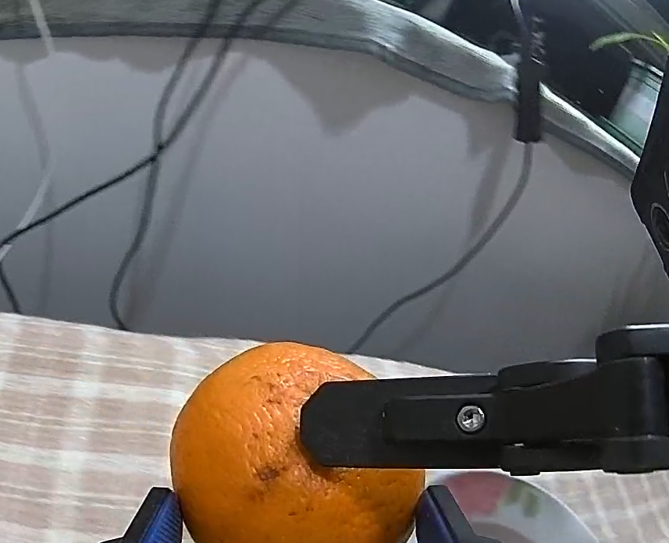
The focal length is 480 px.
Q1. Report the depth value at the spot at pixel (199, 118).
A1. 0.334 m

Q2. Kindly provide the distance between the spot at pixel (315, 132) and the spot at pixel (622, 256).
A2. 0.395 m

Q3. What depth does the camera see the spot at pixel (98, 225) at?
A3. 0.366 m

Q4. Give me the depth of the spot at pixel (622, 256).
A4. 0.508 m

Q5. From the camera's viewpoint, is the spot at pixel (257, 263) closer in than the spot at pixel (315, 132)?
A5. no

